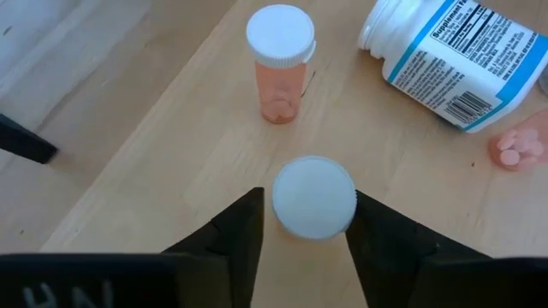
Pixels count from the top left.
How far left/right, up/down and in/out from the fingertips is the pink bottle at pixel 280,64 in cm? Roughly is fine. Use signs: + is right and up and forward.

(-1, 5, 1)

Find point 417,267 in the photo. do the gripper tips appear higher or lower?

higher

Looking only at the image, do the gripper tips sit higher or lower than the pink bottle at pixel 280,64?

lower

